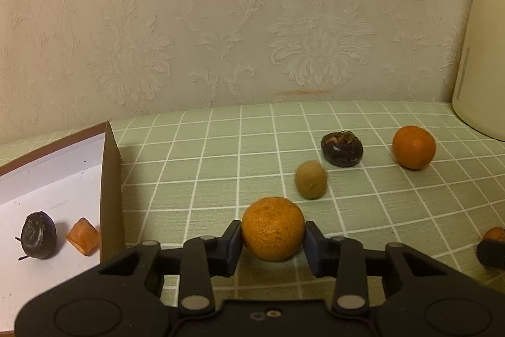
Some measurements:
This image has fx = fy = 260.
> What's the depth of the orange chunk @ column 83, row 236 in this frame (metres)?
Somewhere near 0.150 m.
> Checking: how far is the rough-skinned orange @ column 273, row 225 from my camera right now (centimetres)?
Close to 13.5 cm.
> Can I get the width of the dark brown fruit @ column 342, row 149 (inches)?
1.5 in wide.
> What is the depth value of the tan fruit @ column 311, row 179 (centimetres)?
Around 19.2 cm.
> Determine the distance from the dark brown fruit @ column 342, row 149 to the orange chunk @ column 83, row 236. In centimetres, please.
Approximately 22.4 cm.
